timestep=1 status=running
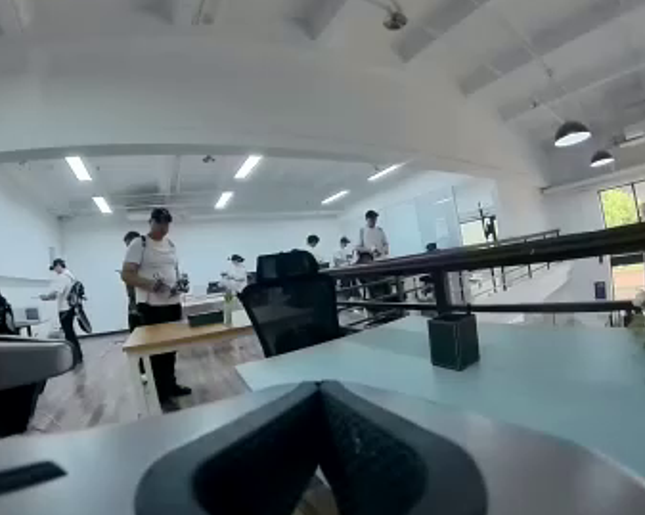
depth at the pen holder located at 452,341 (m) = 0.7
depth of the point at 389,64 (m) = 3.6
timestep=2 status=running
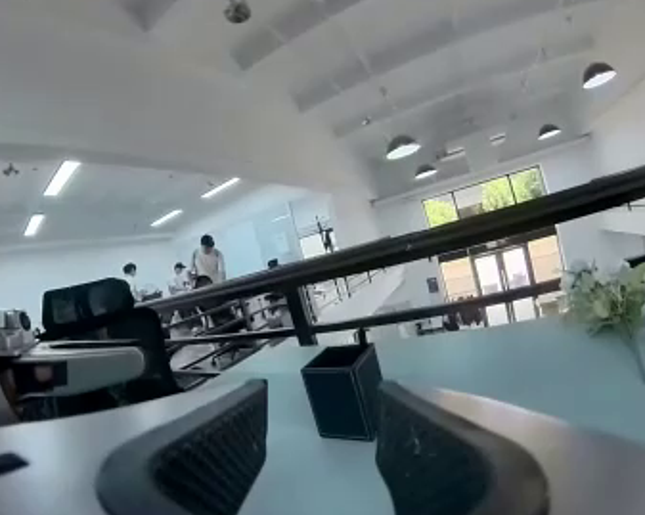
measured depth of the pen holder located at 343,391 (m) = 0.4
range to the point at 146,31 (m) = 2.2
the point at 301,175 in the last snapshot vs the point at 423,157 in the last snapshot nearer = point at 301,175 in the last snapshot
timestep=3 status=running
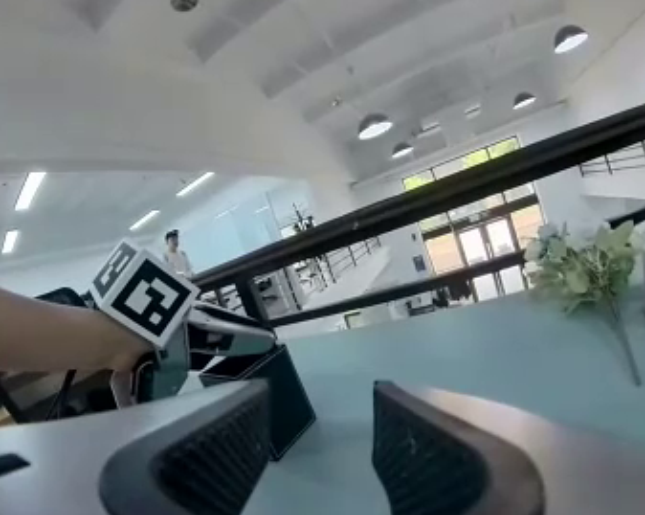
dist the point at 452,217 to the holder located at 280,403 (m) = 7.9
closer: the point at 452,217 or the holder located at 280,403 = holder located at 280,403
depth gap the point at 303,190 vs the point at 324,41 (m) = 2.0
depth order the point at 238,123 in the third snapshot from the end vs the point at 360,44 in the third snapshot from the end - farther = point at 360,44 in the third snapshot from the end
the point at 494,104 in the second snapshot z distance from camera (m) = 5.4
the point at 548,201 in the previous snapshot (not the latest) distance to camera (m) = 0.6
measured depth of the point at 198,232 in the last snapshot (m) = 6.2
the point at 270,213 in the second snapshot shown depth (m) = 6.1
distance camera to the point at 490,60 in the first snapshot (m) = 3.7
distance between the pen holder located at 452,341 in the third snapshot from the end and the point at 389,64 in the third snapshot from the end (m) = 4.2
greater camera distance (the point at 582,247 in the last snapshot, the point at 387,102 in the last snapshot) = point at 387,102 in the last snapshot
